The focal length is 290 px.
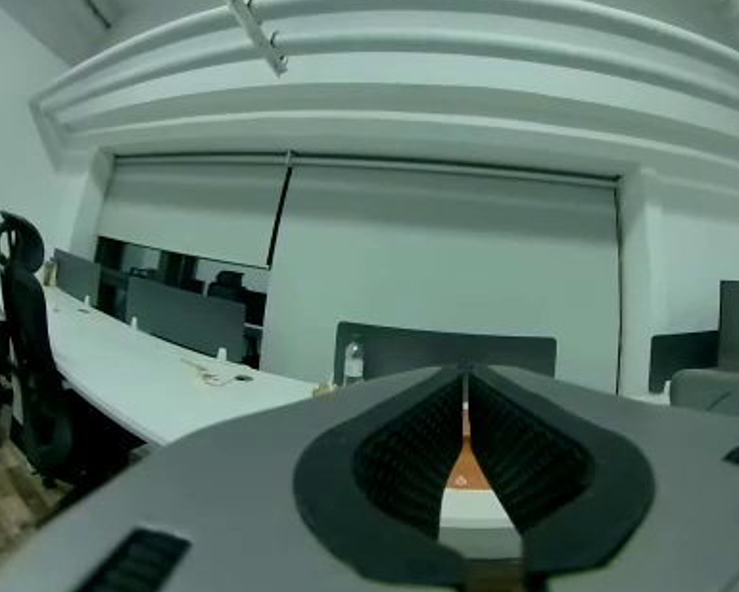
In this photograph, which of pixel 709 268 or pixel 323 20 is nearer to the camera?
pixel 709 268

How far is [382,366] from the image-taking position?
3.545 ft

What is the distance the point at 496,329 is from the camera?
1.207 metres

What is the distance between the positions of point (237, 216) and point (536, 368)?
1.630 metres

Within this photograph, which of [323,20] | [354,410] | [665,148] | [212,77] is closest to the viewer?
[354,410]

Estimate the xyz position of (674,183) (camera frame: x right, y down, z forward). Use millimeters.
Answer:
(1373, -448, 780)

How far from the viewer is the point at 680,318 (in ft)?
2.653

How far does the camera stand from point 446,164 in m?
1.241

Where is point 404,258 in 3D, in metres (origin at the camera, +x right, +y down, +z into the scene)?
(0.153, -0.167, 1.324)

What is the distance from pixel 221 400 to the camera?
0.908m

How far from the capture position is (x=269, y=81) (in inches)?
47.71

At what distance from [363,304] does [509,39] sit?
4.075 ft

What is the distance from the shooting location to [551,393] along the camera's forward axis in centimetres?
8.0

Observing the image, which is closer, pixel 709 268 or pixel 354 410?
pixel 354 410

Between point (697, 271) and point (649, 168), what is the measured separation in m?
0.547

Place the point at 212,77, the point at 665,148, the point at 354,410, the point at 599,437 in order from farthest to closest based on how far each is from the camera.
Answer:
1. the point at 212,77
2. the point at 665,148
3. the point at 354,410
4. the point at 599,437

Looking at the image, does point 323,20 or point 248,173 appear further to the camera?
point 248,173

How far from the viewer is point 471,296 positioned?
123.7 centimetres

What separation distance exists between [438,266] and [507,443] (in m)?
1.235

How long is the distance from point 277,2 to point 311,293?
1201 mm

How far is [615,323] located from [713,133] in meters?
1.100

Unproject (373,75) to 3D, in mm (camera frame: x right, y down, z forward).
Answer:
(-40, -942, 1061)

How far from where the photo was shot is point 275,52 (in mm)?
965
